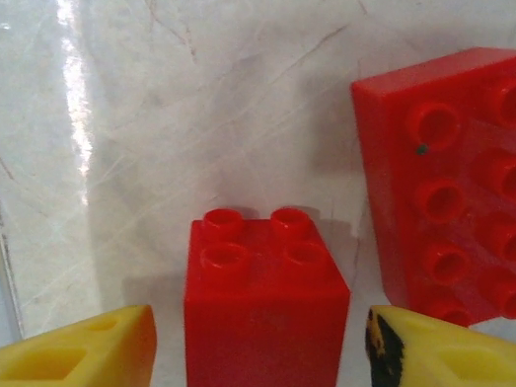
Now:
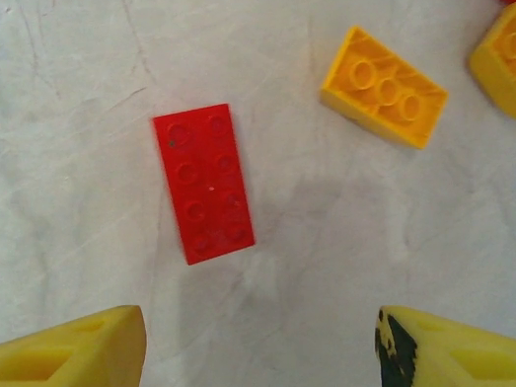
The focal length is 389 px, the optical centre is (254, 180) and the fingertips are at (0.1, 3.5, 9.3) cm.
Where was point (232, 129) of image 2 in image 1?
out of view
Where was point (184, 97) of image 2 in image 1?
[417, 38]
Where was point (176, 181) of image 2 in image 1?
[416, 216]
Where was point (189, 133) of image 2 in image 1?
[443, 122]
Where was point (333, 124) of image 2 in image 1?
out of view
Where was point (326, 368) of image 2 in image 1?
out of view
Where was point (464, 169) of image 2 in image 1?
out of view
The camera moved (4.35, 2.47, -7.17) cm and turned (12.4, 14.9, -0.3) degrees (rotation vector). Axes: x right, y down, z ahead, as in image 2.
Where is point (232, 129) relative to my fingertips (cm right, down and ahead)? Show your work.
Same point in image 1: out of view, so can't triangulate
Estimated depth ~ 16.1 cm
Right of the camera = (x - centre x) * depth / focal length = (232 - 254) * 16.1 / 389 = -0.9 cm
Down from the camera = (y - centre y) * depth / focal length = (129 - 180) * 16.1 / 389 = -2.1 cm
From the fingertips = (right, down, depth) - fingertips = (-0.9, -2.1, 16.1) - (0.1, 3.5, 9.3) = (-1.0, -5.6, 6.8) cm
Is that point where the fingertips would close? no
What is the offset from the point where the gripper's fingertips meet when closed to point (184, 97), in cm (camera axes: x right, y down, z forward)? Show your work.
Same point in image 1: (417, 38)
Lens distortion: small
Without the rotation = (417, 38) rotated by (-12.4, -14.9, 0.3) degrees = (303, 135)
Parallax in x = 303 - 184 = 119 px
Pixels from centre = 303 - 254 = 49 px
Depth = (focal length * move right - pixels from centre * move ahead) / parallax = (389 * 4.35 - 49 * (-7.17)) / 119 = (1692.15 - (-351.33)) / 119 = 2043.48 / 119 = 17.2 cm
Right of the camera = (x - centre x) * depth / focal length = (184 - 254) * 17.2 / 389 = -3.1 cm
Down from the camera = (y - centre y) * depth / focal length = (97 - 180) * 17.2 / 389 = -3.7 cm
From the fingertips = (right, down, depth) - fingertips = (-3.1, -3.7, 17.2) - (0.1, 3.5, 9.3) = (-3.2, -7.2, 7.9) cm
Is that point where the fingertips would close? no
